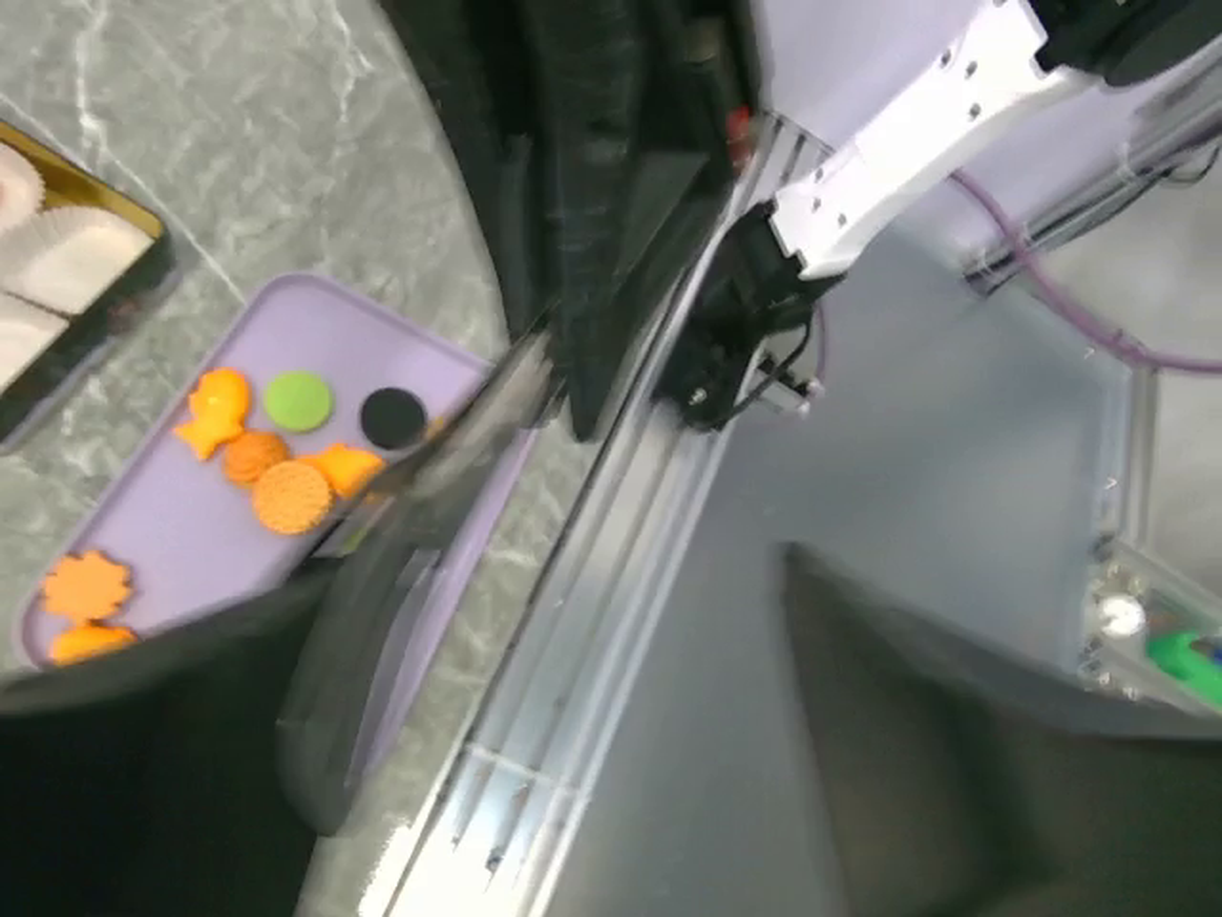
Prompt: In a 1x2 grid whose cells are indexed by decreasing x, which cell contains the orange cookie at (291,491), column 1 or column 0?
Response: column 1

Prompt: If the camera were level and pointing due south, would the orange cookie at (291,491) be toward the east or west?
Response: east

